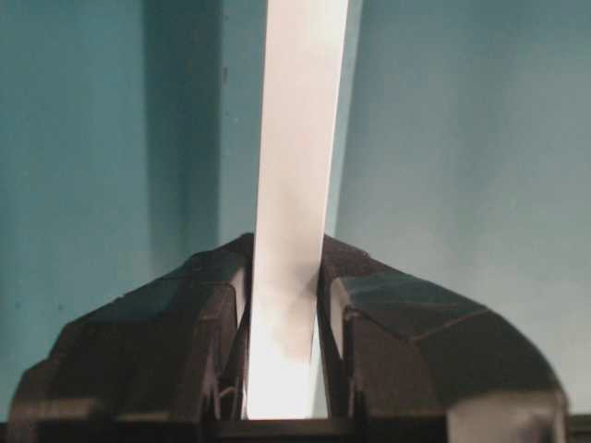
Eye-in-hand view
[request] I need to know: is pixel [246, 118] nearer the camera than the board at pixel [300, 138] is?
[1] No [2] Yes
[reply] 1
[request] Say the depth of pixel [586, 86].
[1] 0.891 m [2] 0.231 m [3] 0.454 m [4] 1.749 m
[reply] 2
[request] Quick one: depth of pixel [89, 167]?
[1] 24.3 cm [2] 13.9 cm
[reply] 1
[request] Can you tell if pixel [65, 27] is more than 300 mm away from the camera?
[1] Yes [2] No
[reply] 2
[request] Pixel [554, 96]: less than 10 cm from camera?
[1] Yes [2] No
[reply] 2
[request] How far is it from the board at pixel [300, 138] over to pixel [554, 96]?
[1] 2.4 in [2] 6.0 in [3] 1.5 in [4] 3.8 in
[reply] 2
